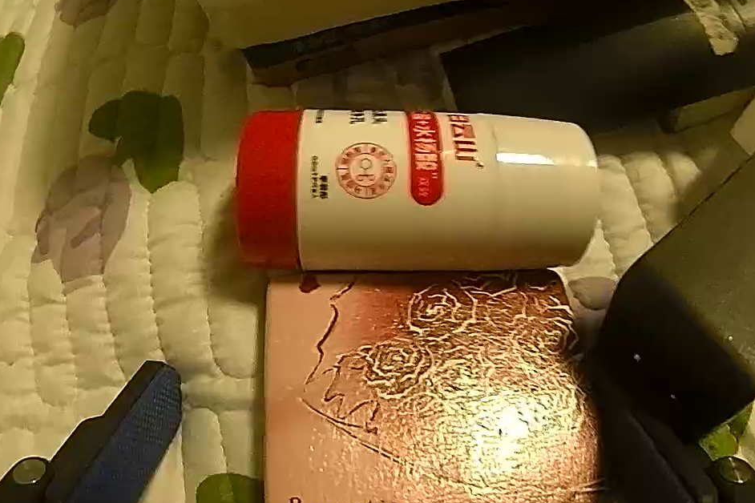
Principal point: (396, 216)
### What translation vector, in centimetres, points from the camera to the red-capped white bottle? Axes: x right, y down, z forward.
(0.7, -0.7, 9.5)

